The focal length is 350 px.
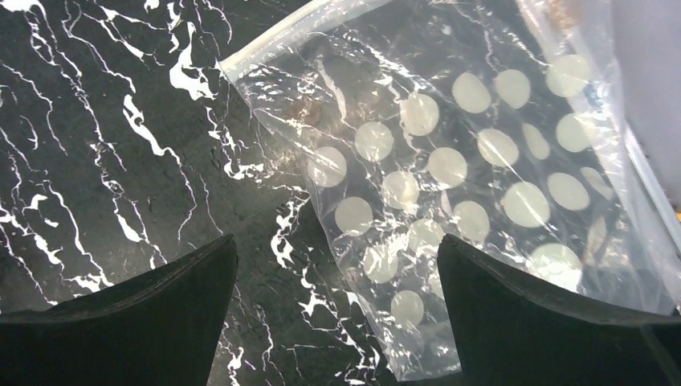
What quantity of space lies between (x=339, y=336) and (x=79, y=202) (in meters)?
0.237

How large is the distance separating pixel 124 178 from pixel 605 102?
14.78 inches

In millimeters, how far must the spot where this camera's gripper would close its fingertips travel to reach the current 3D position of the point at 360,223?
126

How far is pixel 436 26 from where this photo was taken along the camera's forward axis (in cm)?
25.5

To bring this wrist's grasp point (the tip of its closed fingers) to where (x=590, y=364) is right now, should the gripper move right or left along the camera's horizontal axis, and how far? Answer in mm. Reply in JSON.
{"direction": "right", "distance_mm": 44}

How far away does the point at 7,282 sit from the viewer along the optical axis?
28.7 centimetres

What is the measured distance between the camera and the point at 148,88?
0.873ft

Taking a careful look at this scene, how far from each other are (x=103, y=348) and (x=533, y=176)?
0.282 metres

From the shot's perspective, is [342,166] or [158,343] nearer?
[158,343]

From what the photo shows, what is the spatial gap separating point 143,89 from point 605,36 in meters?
0.347

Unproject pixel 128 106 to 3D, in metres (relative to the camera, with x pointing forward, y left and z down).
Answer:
(0.268, 0.166, -0.070)

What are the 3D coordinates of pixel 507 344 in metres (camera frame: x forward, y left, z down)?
(0.087, -0.042, 0.037)

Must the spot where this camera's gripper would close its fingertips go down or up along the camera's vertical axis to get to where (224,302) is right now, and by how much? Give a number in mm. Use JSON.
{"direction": "down", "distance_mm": 21}

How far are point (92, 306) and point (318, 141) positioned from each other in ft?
0.685

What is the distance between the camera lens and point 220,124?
0.268m

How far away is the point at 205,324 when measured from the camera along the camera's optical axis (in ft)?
0.370

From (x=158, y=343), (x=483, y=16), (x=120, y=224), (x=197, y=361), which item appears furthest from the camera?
(x=120, y=224)

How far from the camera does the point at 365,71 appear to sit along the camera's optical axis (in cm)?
26.0

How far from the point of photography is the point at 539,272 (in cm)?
27.2

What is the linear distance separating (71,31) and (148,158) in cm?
11.1

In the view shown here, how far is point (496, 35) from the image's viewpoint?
10.05 inches

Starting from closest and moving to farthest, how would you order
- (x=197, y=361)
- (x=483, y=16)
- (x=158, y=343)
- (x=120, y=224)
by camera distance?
(x=158, y=343)
(x=197, y=361)
(x=483, y=16)
(x=120, y=224)

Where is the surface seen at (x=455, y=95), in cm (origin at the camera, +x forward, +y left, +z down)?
(26.1, -8.6, -7.6)

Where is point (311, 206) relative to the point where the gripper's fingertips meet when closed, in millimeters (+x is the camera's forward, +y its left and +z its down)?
(124, 22, -12)

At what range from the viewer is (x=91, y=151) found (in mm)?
273

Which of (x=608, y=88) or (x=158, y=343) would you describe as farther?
(x=608, y=88)

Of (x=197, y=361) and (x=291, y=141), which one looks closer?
(x=197, y=361)
